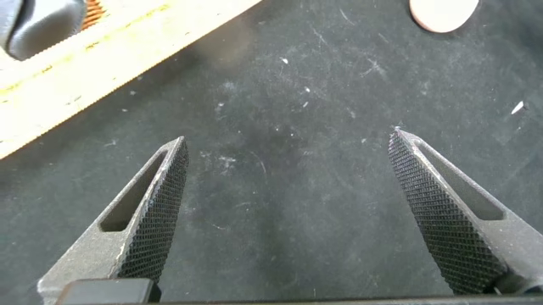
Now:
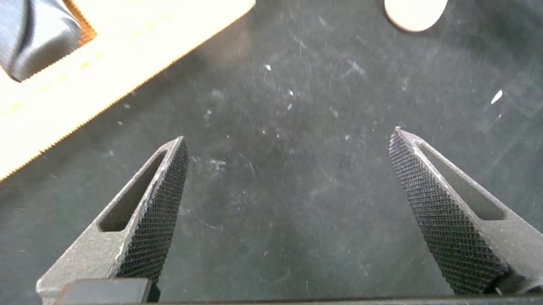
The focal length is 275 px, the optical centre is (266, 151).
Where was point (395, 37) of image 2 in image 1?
[418, 38]
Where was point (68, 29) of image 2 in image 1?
[72, 3]
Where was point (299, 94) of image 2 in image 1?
[316, 91]
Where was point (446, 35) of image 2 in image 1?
[471, 39]
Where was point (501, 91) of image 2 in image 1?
[522, 101]
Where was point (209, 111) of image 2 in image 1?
[220, 104]
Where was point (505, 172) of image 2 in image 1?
[521, 186]
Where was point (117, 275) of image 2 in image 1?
on the gripper
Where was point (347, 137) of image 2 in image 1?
[363, 140]
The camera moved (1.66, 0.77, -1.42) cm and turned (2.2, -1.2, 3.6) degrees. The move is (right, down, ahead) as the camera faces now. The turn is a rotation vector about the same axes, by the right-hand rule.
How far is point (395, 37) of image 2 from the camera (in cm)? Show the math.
In image 1: (418, 38)
Lens distortion: small
With the camera's turn undone = (418, 38) rotated by (-2.2, 1.2, -3.6) degrees = (416, 40)
Shift in x = 416 - 395 = 21 px
Pixels from centre = 416 - 266 = 150 px
Depth = (focal length * move right - pixels from centre * move ahead) / shift = (275 * 1.66 - 150 * (-1.42)) / 21 = (456.5 - (-213)) / 21 = 669.5 / 21 = 31.9 cm
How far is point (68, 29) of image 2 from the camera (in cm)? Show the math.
In image 1: (72, 3)
Lens distortion: small
With the camera's turn undone = (72, 3) rotated by (-2.2, 1.2, -3.6) degrees = (76, 30)
Shift in x = 76 - 68 = 8 px, too small to triangulate
Depth: about 23.1 cm
